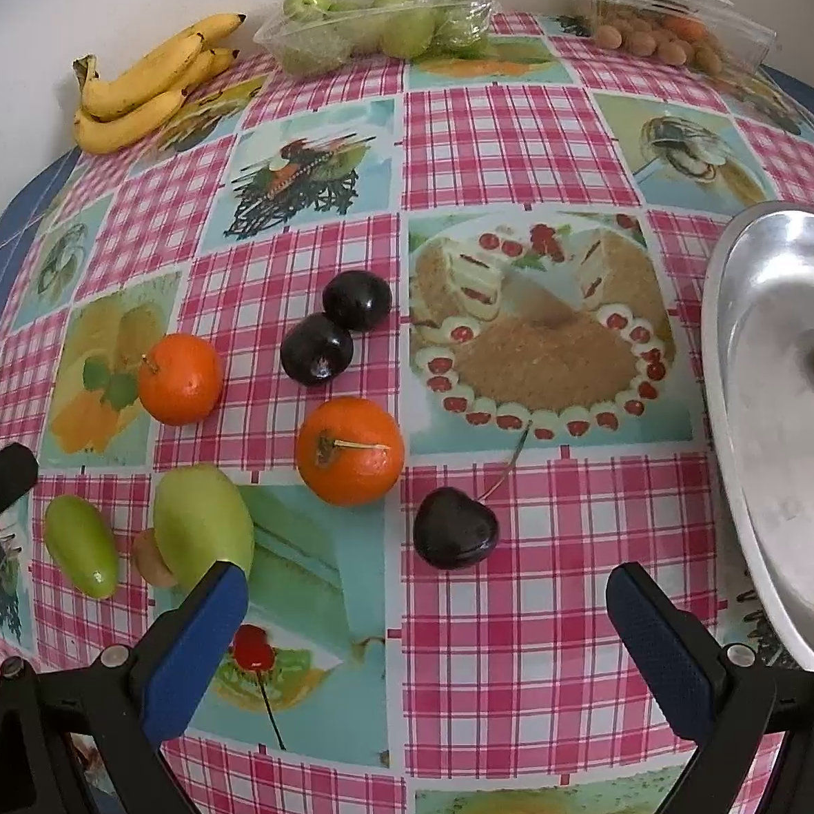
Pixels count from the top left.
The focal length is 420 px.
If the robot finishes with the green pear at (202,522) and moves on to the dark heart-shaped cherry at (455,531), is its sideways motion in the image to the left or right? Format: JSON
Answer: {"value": "right"}
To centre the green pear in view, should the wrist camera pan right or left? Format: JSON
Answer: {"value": "left"}
